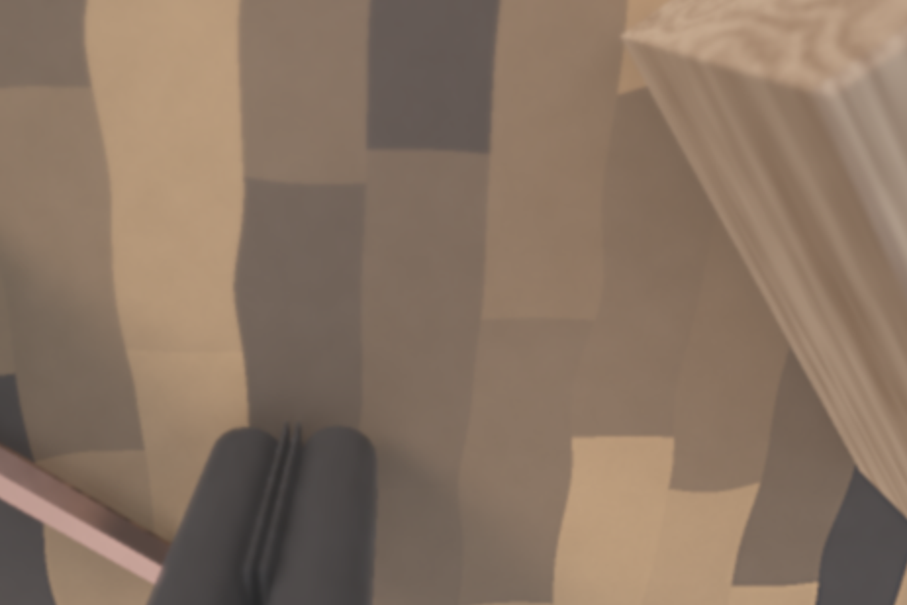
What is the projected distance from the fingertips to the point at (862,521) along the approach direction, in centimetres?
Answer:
1.2 centimetres
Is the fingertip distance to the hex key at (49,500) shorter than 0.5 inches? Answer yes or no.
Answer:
No
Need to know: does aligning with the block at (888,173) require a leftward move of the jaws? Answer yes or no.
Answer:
No
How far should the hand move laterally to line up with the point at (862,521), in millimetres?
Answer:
Right 89 millimetres
